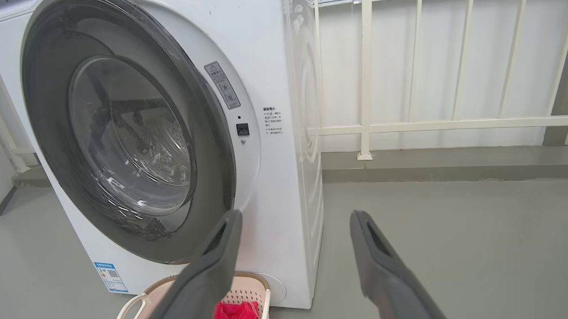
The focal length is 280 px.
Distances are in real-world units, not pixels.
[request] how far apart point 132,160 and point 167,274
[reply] 28.9 cm
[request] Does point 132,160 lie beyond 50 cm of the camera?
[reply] yes
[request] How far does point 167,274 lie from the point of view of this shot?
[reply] 65.7 cm
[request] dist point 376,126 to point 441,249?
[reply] 63.1 cm
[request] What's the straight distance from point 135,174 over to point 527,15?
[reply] 154.3 cm
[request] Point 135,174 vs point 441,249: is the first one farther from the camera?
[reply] no
